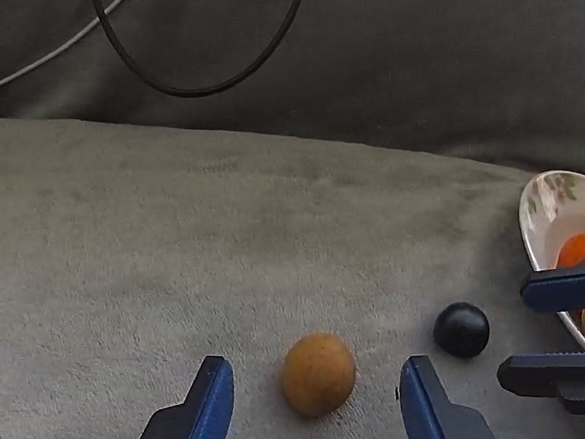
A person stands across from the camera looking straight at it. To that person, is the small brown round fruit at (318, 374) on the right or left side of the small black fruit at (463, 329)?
Right.

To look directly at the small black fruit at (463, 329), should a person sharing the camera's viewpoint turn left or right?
Right.

